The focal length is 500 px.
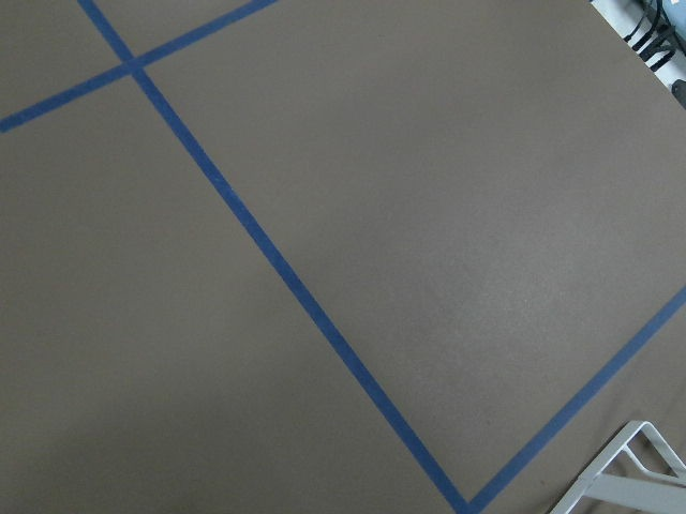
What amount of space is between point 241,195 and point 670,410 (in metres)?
0.360

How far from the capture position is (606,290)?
0.393 metres

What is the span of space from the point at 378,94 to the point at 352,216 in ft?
0.359

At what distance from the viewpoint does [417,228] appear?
37.5 cm

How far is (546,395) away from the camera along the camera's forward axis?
359mm

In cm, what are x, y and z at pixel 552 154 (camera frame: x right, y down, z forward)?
(17.6, -8.5, 41.9)

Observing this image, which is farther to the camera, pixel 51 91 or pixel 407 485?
pixel 51 91

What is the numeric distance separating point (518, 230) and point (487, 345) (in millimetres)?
97

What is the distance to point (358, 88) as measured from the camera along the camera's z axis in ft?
1.308

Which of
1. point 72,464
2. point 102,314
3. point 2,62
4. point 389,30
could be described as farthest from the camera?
point 389,30

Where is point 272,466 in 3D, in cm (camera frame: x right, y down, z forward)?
(-4.5, 13.2, 31.0)

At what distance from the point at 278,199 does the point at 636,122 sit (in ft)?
1.095

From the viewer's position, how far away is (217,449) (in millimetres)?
306

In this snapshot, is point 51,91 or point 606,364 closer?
point 51,91

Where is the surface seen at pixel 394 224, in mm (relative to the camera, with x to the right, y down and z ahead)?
(38, -23, 372)

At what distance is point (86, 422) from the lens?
0.296 meters

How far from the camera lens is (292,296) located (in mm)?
342

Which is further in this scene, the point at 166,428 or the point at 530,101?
the point at 530,101

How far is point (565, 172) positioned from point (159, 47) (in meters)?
0.340

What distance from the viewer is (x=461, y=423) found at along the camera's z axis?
13.43 inches

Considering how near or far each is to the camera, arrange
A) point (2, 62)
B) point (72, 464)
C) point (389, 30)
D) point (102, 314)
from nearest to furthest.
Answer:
point (72, 464), point (102, 314), point (2, 62), point (389, 30)

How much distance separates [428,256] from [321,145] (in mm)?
117

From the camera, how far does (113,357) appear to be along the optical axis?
309 millimetres
